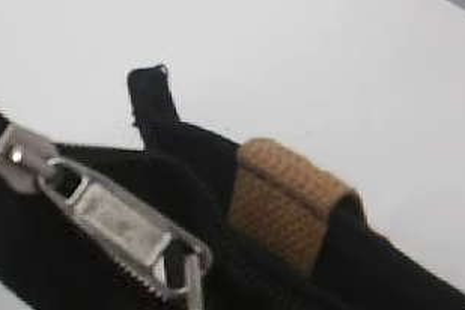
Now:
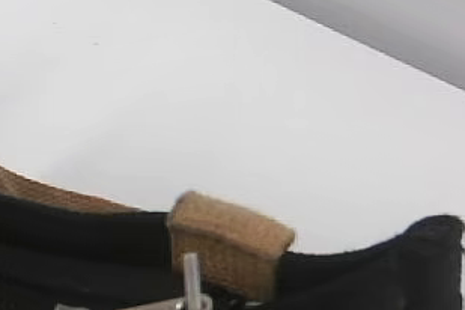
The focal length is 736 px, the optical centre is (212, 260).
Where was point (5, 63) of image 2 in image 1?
[294, 121]
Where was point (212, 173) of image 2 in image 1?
out of view
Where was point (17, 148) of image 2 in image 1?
hidden
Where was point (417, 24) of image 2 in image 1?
out of view
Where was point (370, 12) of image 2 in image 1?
out of view
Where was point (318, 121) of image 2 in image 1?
out of view
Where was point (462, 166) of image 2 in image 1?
out of view
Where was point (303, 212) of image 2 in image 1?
out of view
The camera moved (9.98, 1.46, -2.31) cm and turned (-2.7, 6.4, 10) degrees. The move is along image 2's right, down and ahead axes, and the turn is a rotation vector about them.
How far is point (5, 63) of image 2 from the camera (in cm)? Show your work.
In image 1: (294, 121)
Lens distortion: small
Corrected for the turn = (294, 121) rotated by (2.7, -6.4, -10) degrees = (184, 80)
Disparity in x = 184 - 5 = 179 px
Pixels from centre = 184 - 212 = -28 px
Depth = (focal length * move right - pixels from centre * move ahead) / disparity = (736 * 9.98 - (-28) * (-2.31)) / 179 = (7345.28 - 64.68) / 179 = 7280.6 / 179 = 40.7 cm
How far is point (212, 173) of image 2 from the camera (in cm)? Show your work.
In image 1: out of view, so can't triangulate
Depth ~ 36.8 cm
